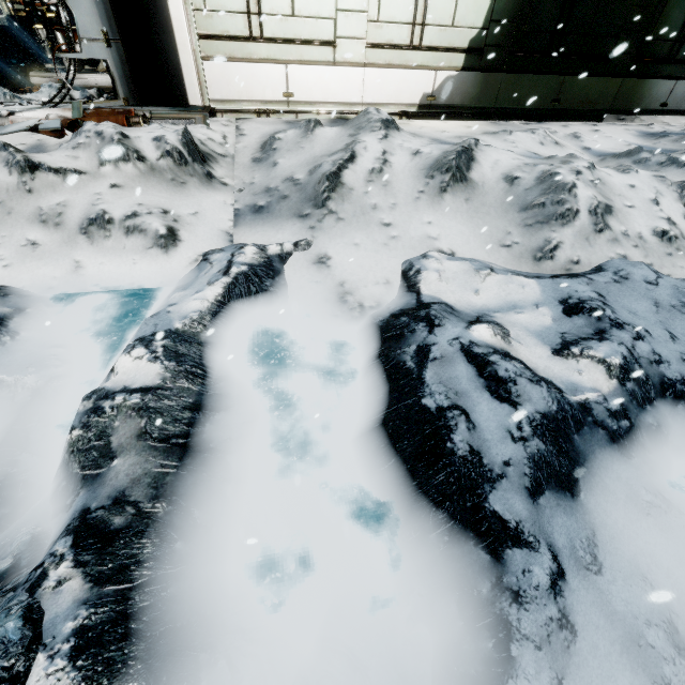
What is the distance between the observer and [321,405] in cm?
346

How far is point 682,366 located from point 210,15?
9892 mm

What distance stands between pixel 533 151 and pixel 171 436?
8.67 metres

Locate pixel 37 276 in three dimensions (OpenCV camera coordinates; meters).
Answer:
(-3.96, -0.86, 4.45)

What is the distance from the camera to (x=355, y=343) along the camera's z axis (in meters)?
3.96

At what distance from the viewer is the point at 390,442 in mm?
2818

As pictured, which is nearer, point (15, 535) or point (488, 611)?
point (488, 611)

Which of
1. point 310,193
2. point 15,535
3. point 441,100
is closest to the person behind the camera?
point 15,535

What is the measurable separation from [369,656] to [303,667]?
15.6 inches

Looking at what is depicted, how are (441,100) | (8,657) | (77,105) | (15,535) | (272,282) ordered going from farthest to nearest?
(441,100), (77,105), (272,282), (15,535), (8,657)

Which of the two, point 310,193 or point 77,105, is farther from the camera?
point 77,105

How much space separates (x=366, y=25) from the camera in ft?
24.7

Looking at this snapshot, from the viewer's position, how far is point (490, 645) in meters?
1.97

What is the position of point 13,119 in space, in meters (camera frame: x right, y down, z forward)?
(-6.08, -4.12, 6.33)

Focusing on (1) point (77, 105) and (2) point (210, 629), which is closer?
(2) point (210, 629)

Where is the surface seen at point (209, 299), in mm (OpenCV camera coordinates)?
(-1581, -514, 4062)

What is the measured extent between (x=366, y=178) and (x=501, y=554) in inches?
219

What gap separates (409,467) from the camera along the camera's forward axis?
2646 mm

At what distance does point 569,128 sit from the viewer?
9.18 meters

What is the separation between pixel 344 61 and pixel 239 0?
7.79ft

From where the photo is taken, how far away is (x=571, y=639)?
196cm

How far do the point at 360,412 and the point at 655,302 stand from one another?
13.7 ft

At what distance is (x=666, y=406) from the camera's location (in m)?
3.28
